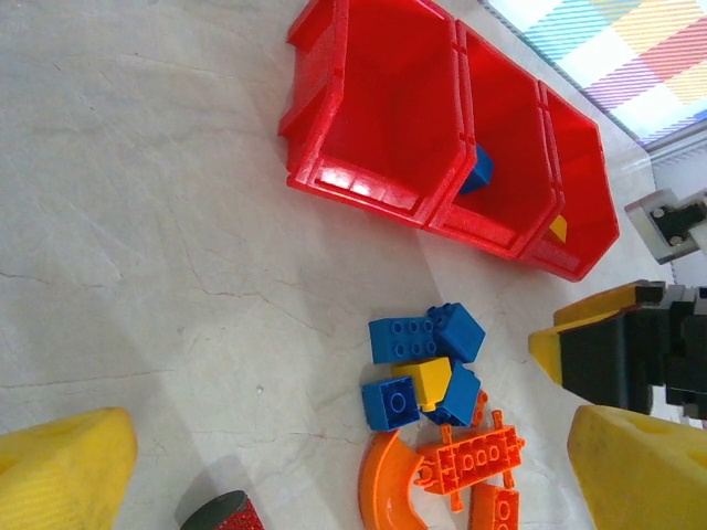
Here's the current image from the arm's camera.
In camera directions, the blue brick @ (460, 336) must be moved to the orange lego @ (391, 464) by 2.3 inches left, 3.1 inches down and 1.9 inches back.
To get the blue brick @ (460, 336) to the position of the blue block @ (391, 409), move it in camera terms 2.3 inches left, 1.7 inches down and 1.8 inches back.
